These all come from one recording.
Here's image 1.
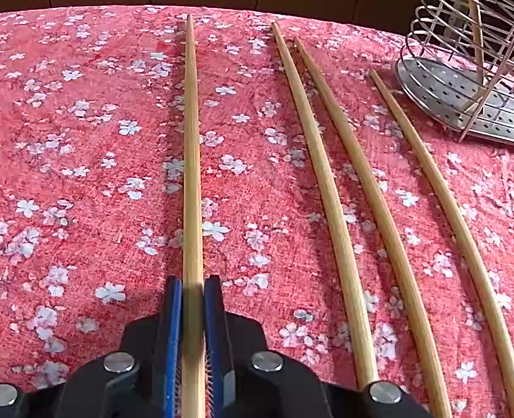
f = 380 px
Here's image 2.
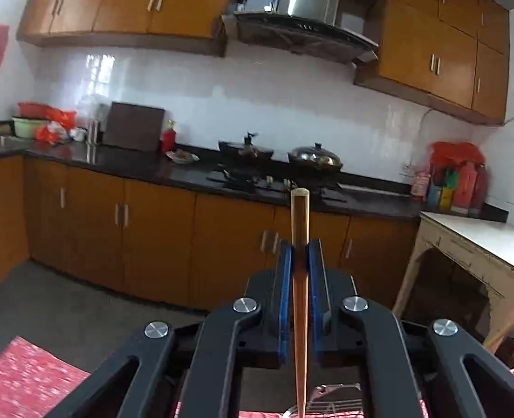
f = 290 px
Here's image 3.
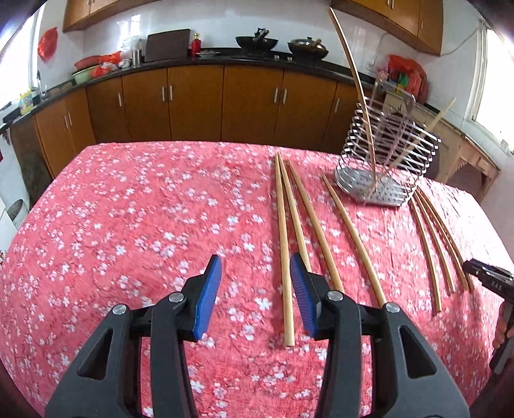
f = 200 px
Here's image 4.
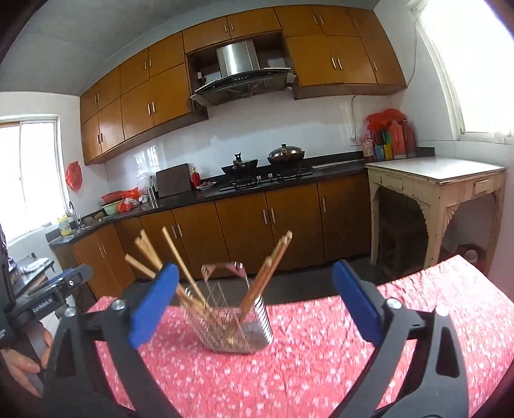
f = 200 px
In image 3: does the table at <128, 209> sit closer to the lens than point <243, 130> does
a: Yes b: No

a: Yes

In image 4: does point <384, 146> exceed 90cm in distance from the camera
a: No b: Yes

b: Yes

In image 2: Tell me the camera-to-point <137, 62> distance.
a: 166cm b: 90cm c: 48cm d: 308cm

a: 166cm

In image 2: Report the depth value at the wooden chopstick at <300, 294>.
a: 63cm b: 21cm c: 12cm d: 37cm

c: 12cm

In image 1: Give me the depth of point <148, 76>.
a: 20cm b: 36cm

a: 20cm

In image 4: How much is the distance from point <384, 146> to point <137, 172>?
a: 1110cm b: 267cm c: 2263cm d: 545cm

b: 267cm

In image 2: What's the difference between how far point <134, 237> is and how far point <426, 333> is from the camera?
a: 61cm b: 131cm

b: 131cm

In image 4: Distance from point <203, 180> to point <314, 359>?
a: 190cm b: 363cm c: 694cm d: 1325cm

a: 190cm

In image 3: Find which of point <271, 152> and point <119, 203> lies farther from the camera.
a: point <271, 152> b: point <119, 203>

a: point <271, 152>

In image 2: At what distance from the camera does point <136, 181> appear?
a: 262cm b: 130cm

b: 130cm

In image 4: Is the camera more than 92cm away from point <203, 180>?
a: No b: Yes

b: Yes

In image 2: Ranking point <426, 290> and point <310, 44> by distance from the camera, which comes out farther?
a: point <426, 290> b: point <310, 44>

b: point <310, 44>

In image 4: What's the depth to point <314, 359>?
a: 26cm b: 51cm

a: 26cm

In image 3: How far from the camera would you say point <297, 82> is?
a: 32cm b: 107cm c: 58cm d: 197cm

b: 107cm

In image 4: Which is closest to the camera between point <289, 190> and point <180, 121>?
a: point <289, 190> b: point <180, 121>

a: point <289, 190>

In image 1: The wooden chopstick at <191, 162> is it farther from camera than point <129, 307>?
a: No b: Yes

b: Yes

